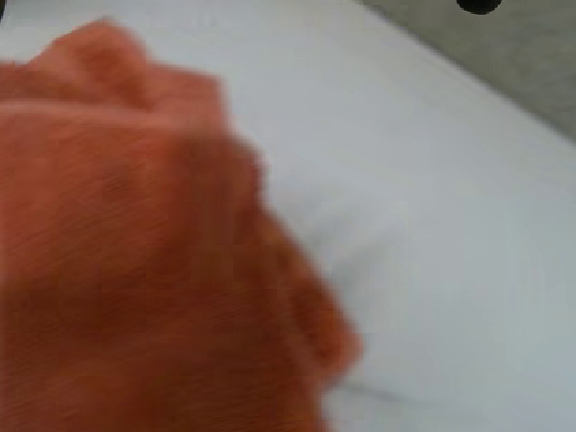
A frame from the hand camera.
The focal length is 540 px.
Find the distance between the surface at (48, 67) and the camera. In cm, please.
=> Looks like 30.6 cm.
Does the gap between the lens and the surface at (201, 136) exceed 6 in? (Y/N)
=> Y
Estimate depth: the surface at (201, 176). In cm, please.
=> It's 30.2 cm away.
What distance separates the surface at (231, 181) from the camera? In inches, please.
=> Estimated at 12.4 in.
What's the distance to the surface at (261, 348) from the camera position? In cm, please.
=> Looks like 25.2 cm.
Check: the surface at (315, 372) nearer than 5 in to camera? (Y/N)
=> N
